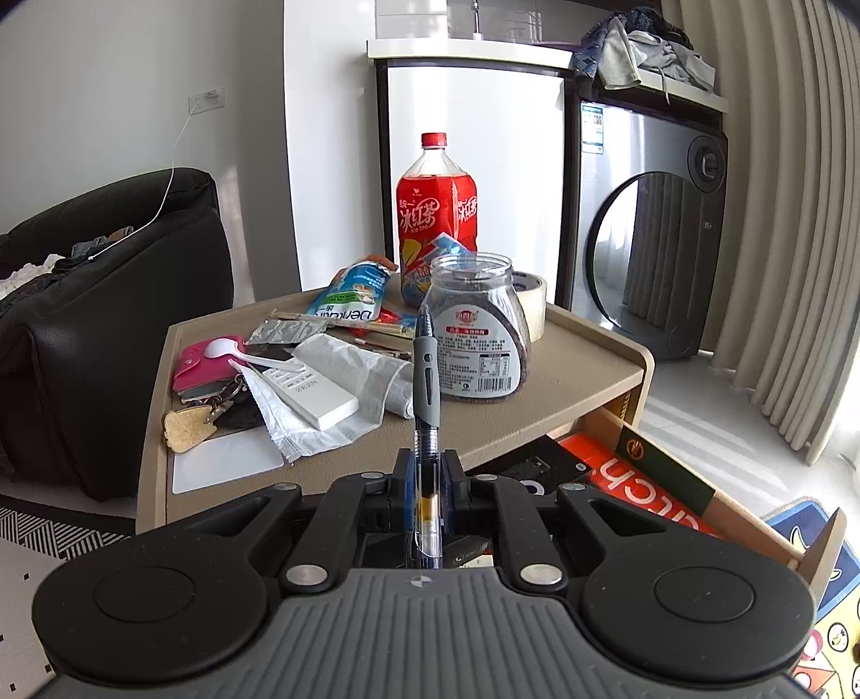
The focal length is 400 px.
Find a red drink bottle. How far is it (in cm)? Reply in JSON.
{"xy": [437, 210], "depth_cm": 41.8}
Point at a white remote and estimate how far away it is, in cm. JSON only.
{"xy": [307, 390], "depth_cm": 30.9}
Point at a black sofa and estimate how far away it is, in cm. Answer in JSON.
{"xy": [108, 301], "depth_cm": 65.3}
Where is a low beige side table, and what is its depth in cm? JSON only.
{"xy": [565, 371], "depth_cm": 34.8}
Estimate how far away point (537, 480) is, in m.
0.313
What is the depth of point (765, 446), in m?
0.819
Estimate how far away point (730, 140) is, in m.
0.866
